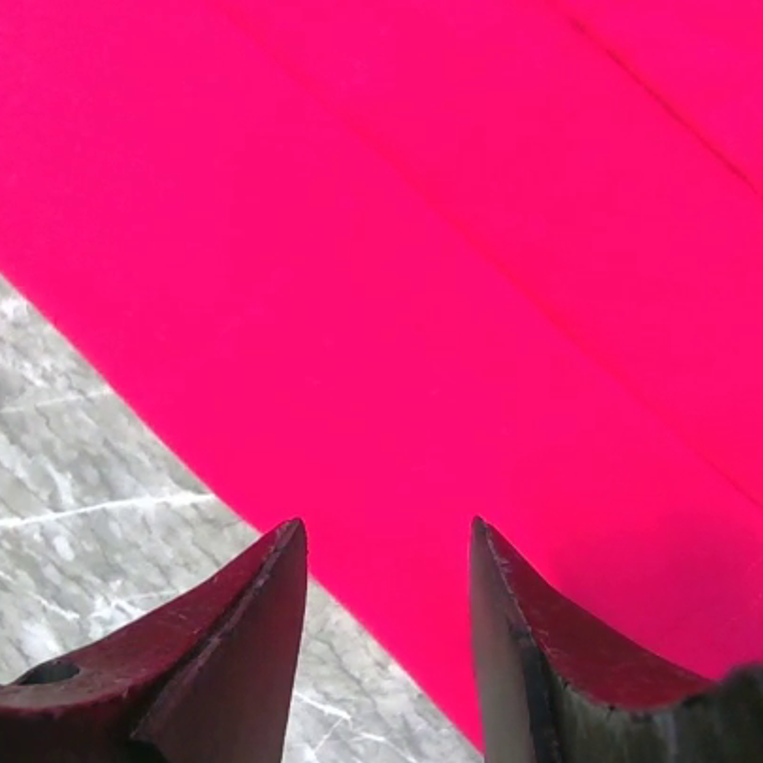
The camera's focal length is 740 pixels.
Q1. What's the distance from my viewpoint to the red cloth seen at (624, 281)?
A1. approximately 212 mm

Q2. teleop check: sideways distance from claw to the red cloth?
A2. 66 mm to the right

